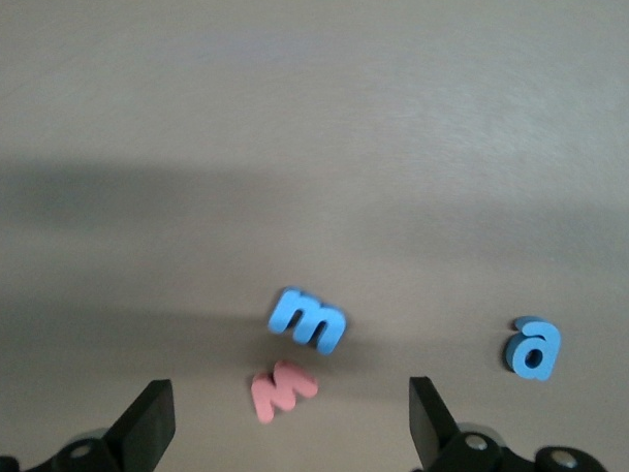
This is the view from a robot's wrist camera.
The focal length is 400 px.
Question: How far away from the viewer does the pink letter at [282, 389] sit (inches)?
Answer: 8.3 inches.

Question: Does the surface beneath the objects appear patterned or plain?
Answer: Plain, with no printed pattern

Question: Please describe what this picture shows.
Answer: The picture shows two blue letters and one pink letter lying on a plain greyish surface, with the two black jaws of a gripper visible at the bottom edge.

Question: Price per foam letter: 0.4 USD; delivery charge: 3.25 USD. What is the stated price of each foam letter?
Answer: The stated price of each foam letter is 0.4 USD.

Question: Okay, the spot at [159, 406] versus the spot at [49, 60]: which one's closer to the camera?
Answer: The spot at [159, 406].

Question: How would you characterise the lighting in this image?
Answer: The lighting is dim and uneven, with soft shadow bands across the surface.

